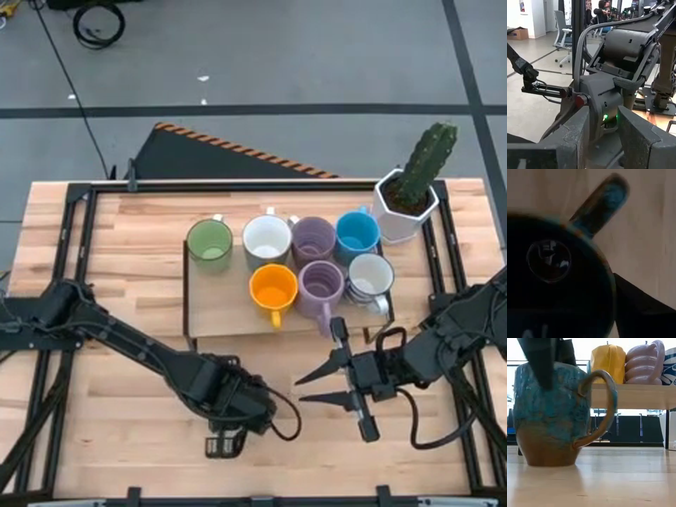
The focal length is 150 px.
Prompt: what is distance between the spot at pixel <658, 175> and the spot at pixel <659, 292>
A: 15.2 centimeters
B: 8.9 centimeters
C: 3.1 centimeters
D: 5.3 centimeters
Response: A

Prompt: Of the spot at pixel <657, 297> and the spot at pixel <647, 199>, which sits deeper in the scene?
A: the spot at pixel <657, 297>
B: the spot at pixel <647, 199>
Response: A

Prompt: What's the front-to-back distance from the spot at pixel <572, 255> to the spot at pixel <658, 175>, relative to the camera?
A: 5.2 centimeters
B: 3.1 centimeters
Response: B

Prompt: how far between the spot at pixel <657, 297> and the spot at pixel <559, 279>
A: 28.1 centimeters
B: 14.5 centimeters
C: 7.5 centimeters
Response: B

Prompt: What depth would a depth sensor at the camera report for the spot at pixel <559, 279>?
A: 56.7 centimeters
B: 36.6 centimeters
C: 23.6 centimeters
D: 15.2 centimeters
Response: D

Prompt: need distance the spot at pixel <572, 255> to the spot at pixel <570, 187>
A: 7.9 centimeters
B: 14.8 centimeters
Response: A

